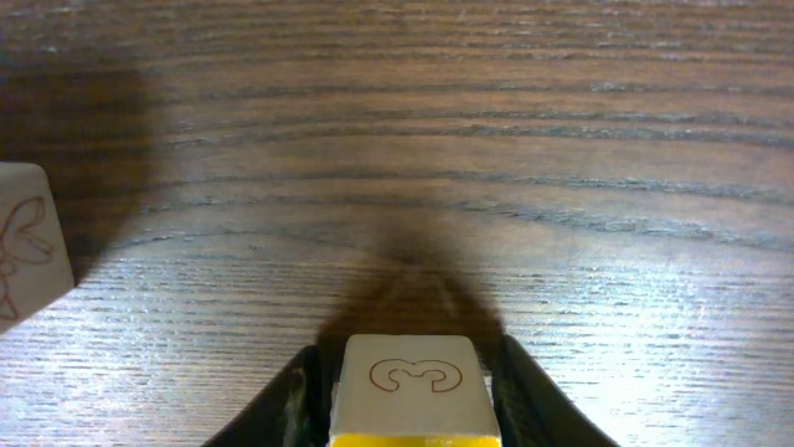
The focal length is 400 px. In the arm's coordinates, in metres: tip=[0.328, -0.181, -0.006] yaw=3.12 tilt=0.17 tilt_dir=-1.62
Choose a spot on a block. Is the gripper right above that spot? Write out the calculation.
Block: pixel (37, 279)
Where the gripper would land: (393, 366)
Gap right in the picture: about -0.076 m
Gap up in the picture: about 0.023 m
Picture right, in the arm's axes = (cos(yaw), sin(yaw)) = (cos(3.12), sin(3.12)) = (-1.000, 0.022)
Picture up, in the arm's axes = (-sin(yaw), cos(yaw)) = (-0.022, -1.000)
Move = gap right * picture right + gap up * picture up = -0.076 * (-1.000, 0.022) + 0.023 * (-0.022, -1.000) = (0.075, -0.025) m
New position = tip + move = (0.328, -0.181) + (0.075, -0.025) = (0.403, -0.206) m
Length of the move = sqrt(0.075^2 + (-0.025)^2) = 0.079 m
Lined up (within 0.02 m)? 0.079 >= 0.02, so no
